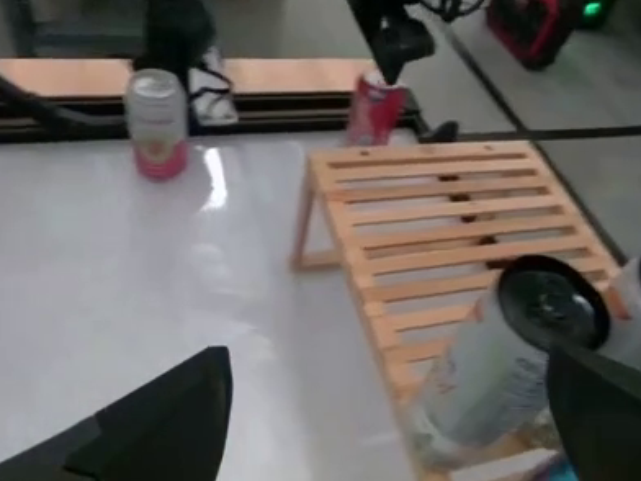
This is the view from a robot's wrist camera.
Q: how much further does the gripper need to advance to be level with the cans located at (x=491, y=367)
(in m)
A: 0.120 metres
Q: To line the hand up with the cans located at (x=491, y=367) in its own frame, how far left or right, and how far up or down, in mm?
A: right: 60 millimetres, then down: 65 millimetres
